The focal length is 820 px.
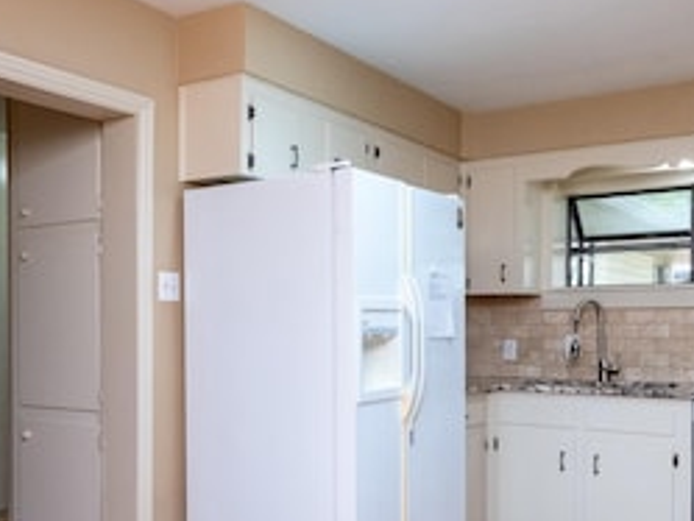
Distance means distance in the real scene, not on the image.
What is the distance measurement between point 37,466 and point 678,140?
3378 mm

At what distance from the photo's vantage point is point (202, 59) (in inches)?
129

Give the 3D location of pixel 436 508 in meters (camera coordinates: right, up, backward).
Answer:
(0.37, -1.03, -3.28)

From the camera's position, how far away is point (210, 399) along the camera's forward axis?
3141 mm

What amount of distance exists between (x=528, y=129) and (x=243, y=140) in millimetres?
2020

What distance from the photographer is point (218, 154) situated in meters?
3.20

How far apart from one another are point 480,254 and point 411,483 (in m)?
1.82

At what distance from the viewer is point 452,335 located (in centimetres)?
347

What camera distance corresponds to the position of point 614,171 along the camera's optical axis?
4.45 m

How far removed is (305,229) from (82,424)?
1.25 m

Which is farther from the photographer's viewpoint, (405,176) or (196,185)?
(405,176)

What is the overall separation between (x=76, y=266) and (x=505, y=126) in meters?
2.53

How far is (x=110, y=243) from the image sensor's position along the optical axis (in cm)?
320

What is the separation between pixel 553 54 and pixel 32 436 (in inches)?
112

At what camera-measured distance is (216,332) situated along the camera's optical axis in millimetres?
3149

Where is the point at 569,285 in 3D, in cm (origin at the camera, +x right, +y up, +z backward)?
(129, -16, -471)

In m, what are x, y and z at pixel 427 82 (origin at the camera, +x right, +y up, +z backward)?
(0.41, 0.88, -4.21)

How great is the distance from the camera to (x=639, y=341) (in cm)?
433

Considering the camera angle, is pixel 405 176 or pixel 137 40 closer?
pixel 137 40

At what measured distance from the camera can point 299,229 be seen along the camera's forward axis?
297cm
